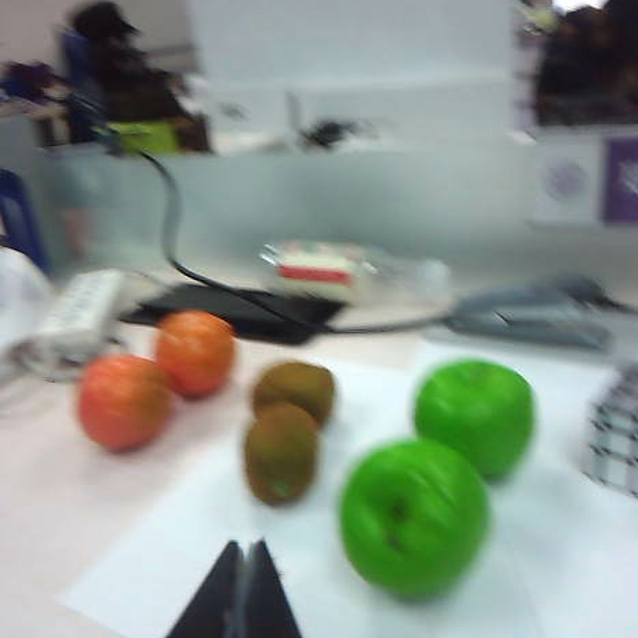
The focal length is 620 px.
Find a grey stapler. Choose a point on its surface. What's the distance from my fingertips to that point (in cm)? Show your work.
Where the fingertips would meet: pixel (244, 550), depth: about 9.6 cm
Grey stapler: pixel (543, 310), depth: about 53.5 cm
Forward = object depth - fingertip depth = 53.5 - 9.6 = 43.9 cm
Right of the fingertips: about 21.5 cm
Down from the fingertips: about -3.5 cm
Straight-line distance = sqrt(forward^2 + right^2 + down^2) = sqrt(43.9^2 + 21.5^2 + (-3.5)^2) = 49.0 cm
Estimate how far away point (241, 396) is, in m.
0.547
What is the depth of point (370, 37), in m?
0.758
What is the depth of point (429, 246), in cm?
65.8
